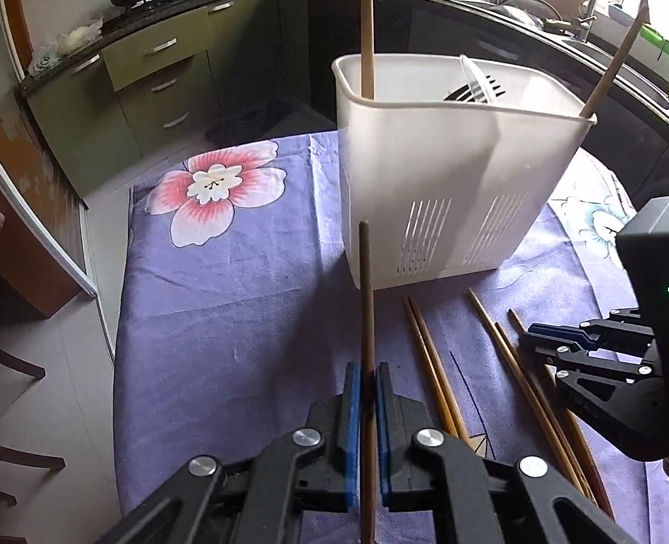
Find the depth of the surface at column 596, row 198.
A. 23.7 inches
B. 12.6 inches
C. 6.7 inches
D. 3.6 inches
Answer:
B. 12.6 inches
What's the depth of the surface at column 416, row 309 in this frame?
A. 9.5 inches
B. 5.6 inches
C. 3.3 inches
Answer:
A. 9.5 inches
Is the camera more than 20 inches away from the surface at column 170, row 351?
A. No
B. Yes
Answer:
A. No
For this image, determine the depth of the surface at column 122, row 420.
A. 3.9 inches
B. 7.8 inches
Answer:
B. 7.8 inches
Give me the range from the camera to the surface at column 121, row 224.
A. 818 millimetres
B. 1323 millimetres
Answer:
B. 1323 millimetres
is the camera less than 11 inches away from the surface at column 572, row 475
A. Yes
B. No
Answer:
A. Yes
